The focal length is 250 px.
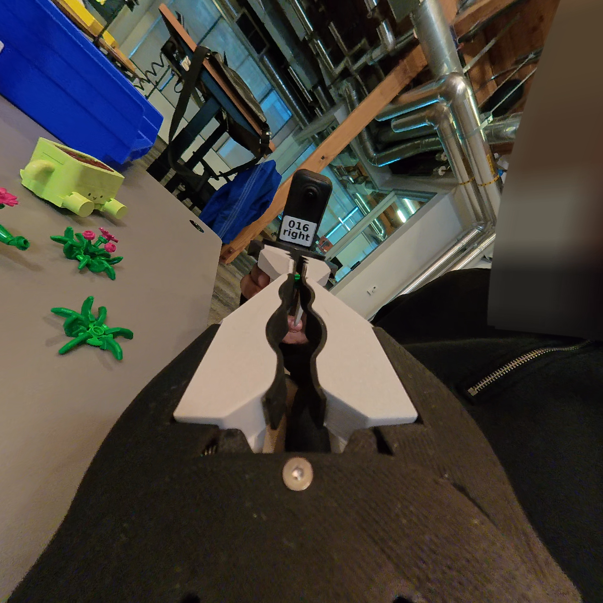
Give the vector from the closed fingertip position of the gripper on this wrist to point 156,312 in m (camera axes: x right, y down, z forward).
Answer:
(-0.127, 0.024, 0.068)

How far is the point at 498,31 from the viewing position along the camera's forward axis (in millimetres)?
2298

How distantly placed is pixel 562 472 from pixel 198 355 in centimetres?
23.4

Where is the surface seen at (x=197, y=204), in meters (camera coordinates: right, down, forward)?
(-0.845, -0.789, 2.055)

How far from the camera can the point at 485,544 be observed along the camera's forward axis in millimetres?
42

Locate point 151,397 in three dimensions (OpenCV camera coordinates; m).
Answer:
(-0.041, 0.026, 0.069)

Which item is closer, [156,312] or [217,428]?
[217,428]

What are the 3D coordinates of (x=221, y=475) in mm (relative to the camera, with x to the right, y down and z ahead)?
(-16, 34, 50)

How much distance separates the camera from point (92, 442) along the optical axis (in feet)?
0.384

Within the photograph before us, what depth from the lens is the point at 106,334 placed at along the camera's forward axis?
15.9 centimetres

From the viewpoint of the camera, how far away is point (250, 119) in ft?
4.588

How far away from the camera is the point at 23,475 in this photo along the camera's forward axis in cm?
9.4

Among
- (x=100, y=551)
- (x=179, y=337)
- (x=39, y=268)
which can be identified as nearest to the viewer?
(x=100, y=551)

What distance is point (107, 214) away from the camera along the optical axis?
275 millimetres

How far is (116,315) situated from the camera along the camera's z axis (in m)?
0.182

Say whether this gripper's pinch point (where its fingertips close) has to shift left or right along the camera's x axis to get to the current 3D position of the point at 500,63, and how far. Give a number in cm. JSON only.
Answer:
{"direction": "right", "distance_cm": 196.9}

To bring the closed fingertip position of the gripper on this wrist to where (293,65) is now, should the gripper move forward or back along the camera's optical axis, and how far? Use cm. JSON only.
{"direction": "forward", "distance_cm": 418.5}

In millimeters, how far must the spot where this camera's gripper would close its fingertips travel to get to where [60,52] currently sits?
380

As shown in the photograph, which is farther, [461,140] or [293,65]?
[293,65]

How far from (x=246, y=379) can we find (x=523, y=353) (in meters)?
0.257

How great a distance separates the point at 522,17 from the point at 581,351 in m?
3.492

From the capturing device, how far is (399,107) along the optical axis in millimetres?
2543

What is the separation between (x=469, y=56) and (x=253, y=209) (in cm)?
260.0

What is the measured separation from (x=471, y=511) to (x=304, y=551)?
3.0cm

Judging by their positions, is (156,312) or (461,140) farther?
(461,140)

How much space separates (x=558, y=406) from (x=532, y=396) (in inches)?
0.58

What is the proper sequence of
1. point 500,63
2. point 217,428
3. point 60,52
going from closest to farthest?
point 217,428
point 60,52
point 500,63
